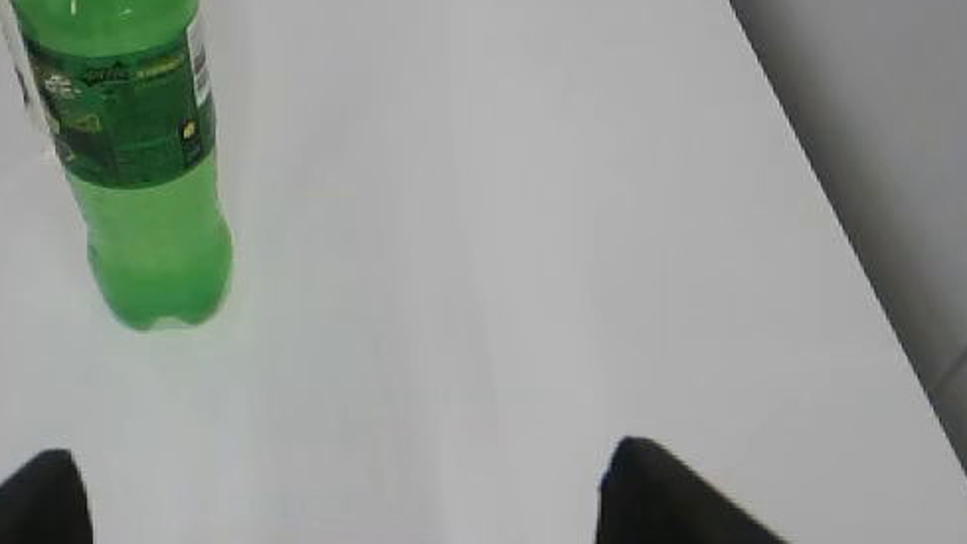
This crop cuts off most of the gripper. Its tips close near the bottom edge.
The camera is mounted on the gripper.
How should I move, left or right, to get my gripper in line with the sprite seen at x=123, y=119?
left
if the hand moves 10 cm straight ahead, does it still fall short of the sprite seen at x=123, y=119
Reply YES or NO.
YES
